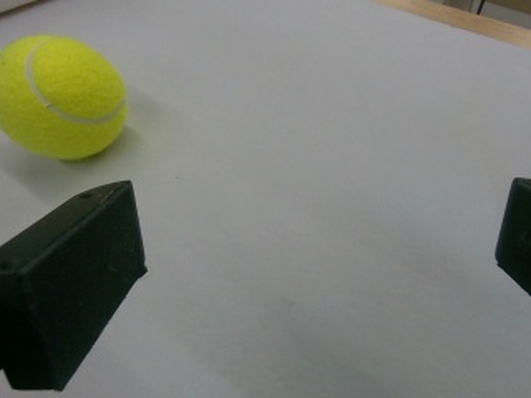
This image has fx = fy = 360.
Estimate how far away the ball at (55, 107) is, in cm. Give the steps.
Real size ≈ 6.3 cm
Edge pixels: (55, 35), (55, 158)
Size in the image = 158 - 35 = 123 px
Distance from the camera = focal length × real size / size in the image = 360 × 6.3 / 123 = 18.4 cm
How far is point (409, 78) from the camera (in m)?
0.291
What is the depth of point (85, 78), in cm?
18.0
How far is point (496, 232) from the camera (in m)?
0.195
